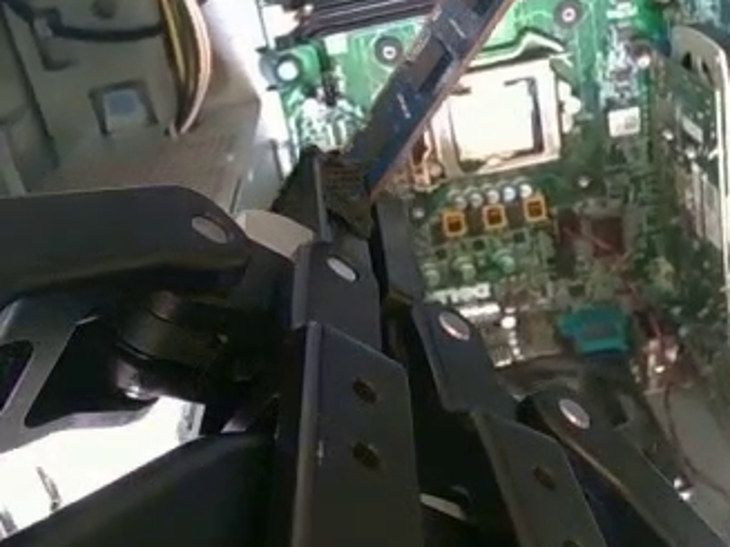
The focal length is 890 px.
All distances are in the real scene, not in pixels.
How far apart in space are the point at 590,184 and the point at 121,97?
8.38 inches

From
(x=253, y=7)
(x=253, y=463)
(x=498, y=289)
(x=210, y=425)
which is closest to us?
(x=253, y=463)

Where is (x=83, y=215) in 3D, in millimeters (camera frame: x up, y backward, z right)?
(7, -99, -32)

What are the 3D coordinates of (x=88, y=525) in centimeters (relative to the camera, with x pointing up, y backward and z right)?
(-2.0, -6.8, -2.2)

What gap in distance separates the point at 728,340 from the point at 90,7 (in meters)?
0.296

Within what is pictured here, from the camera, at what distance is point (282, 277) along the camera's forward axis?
0.120m

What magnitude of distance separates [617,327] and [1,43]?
0.306m

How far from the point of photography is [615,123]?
38.9cm

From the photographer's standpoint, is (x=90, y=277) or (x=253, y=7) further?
(x=253, y=7)

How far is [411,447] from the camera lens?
0.087m

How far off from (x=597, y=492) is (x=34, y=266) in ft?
0.226

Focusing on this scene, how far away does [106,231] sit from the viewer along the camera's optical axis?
9.9 cm

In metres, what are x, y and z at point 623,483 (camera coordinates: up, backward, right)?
(-0.025, -0.106, 0.030)

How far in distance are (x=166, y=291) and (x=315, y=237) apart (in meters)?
0.033

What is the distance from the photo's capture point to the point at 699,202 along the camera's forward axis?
13.79 inches

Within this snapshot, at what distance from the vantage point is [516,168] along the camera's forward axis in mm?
397

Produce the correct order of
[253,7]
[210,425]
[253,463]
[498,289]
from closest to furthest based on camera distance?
[253,463] → [210,425] → [253,7] → [498,289]

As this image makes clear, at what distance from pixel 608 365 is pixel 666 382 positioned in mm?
51

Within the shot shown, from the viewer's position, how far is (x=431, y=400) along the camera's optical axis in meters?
0.107

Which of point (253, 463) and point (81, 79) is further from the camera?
point (81, 79)

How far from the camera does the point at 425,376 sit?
11.2 centimetres

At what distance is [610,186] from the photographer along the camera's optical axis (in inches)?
15.88

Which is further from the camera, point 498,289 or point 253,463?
point 498,289
